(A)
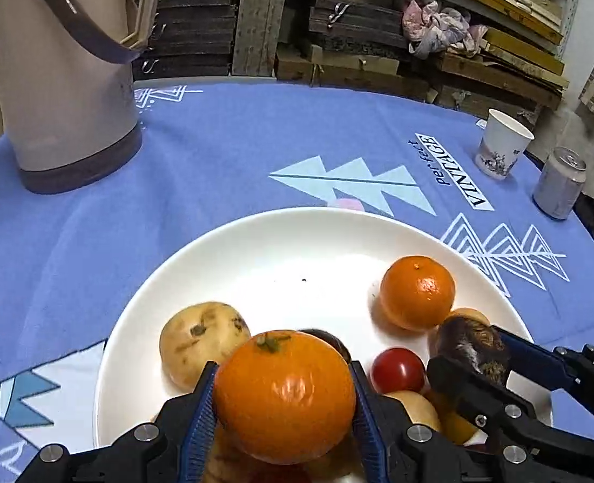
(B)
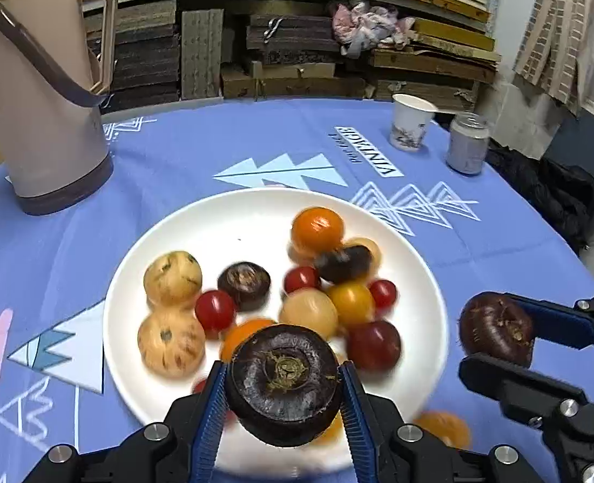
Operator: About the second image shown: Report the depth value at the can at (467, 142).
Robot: 17.9 inches, roughly.
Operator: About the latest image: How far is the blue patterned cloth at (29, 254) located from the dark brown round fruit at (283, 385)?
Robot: I get 14.3 inches.
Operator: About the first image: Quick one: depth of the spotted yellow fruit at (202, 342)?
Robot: Looks like 5.5 inches.
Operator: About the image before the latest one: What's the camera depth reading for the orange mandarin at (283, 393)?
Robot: That's 3.4 inches.
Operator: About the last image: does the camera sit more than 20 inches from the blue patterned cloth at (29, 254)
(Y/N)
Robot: N
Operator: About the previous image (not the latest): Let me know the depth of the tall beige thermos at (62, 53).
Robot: 7.8 inches.
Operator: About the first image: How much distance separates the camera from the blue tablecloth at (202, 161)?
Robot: I'd estimate 12.9 inches.
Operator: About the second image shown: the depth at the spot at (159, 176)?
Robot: 16.1 inches, roughly.
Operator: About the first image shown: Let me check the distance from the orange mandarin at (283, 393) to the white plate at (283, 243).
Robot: Roughly 5.7 inches.
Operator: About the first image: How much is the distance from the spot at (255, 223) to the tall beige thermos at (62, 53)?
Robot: 9.1 inches
